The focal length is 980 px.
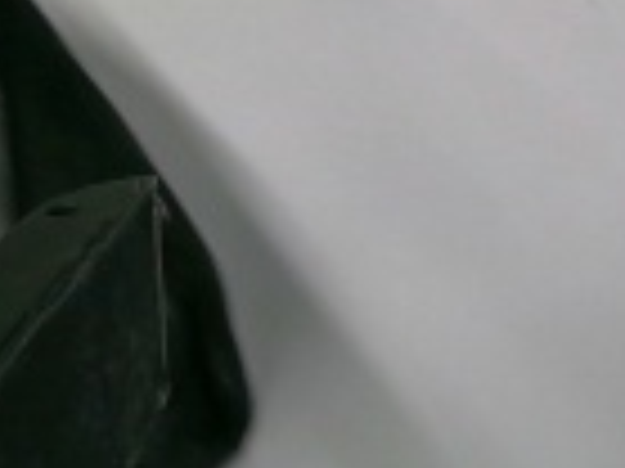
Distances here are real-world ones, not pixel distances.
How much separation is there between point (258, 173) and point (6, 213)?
5.9cm

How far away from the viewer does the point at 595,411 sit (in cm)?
18.7

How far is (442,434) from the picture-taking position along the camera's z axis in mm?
191

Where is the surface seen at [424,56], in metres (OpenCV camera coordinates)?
(0.029, -0.045, 0.246)

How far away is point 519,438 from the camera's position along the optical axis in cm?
18.8

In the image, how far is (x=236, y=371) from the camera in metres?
0.199

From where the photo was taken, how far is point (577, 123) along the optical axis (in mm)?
225

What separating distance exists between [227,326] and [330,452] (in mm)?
33

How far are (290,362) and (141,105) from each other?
0.086 m

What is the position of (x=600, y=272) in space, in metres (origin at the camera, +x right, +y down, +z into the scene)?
(0.061, 0.008, 0.203)

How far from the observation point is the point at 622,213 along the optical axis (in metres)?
0.209

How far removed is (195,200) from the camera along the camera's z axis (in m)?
0.234

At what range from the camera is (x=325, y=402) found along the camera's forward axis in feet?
0.655

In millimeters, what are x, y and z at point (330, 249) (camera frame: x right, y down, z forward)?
(5, 3, 219)

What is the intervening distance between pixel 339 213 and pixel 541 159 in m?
0.048

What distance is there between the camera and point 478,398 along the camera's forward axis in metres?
0.194
